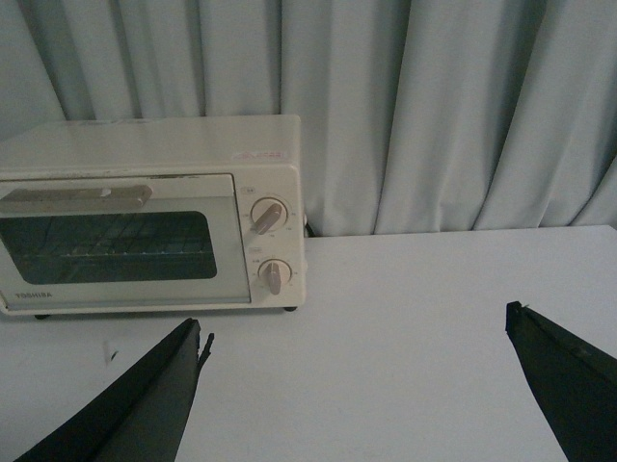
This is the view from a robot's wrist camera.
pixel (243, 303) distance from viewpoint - 17.6in
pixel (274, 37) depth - 18.9in
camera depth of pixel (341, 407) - 14.5in
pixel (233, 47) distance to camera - 18.8in
